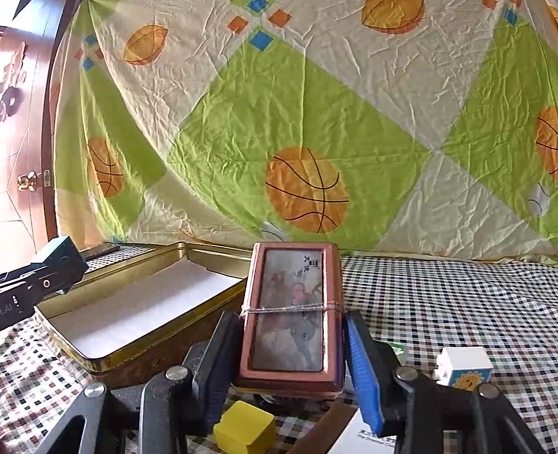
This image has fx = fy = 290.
farther item, point column 288, row 296 vs point column 488, row 349: Point column 488, row 349.
Euclidean distance point column 333, row 51 to point column 500, row 197: 420 millimetres.
camera depth of point column 333, row 51: 460 millimetres.
distance from camera to point column 338, row 132: 486 millimetres.
point column 459, row 103 or point column 494, row 395 in front: Point column 494, row 395.
point column 500, row 197 camera range: 423 millimetres.
